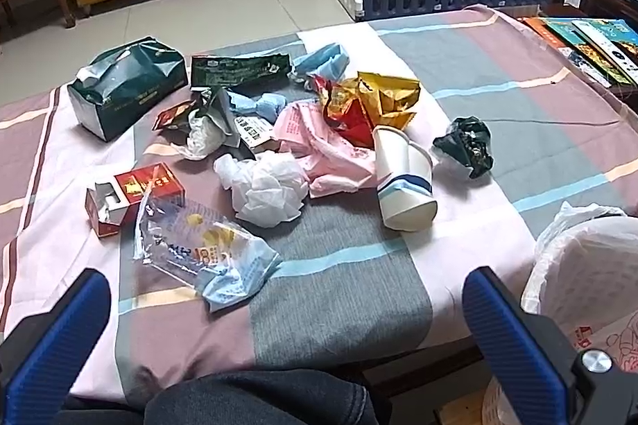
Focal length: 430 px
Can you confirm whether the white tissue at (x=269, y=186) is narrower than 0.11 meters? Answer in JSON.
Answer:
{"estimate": true}
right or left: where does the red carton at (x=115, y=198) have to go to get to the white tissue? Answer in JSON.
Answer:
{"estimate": "right"}
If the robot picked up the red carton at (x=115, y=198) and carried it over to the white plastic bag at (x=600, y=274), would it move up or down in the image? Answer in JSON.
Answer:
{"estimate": "down"}
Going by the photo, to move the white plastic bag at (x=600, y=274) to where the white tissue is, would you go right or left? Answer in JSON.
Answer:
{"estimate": "left"}
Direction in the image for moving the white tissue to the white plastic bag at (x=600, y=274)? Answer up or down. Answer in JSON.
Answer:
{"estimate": "down"}
